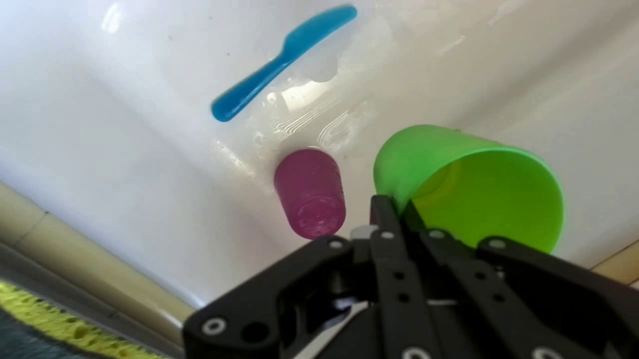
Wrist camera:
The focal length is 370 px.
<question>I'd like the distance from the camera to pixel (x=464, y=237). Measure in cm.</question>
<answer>19.7 cm.</answer>
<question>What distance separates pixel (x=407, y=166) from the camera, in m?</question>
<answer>0.166 m.</answer>
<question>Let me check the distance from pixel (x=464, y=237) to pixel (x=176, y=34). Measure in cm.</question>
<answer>29.7 cm.</answer>
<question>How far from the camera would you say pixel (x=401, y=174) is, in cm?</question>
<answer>16.5 cm.</answer>
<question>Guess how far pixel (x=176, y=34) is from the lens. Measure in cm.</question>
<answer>33.2 cm.</answer>
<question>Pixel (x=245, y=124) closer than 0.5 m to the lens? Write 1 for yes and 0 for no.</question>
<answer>1</answer>
